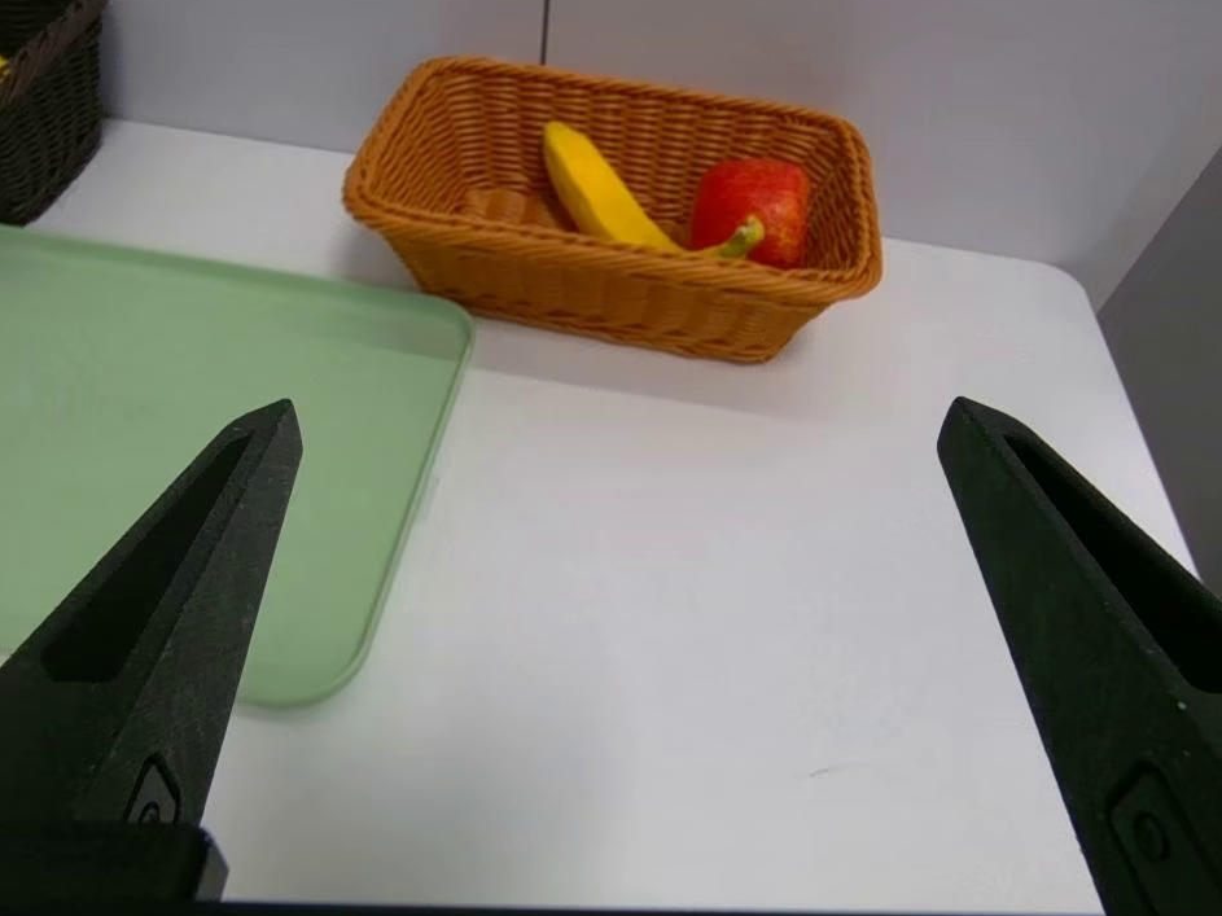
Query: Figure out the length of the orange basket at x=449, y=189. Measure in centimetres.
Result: About 29.0 cm
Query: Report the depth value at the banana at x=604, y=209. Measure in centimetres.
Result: About 52.1 cm
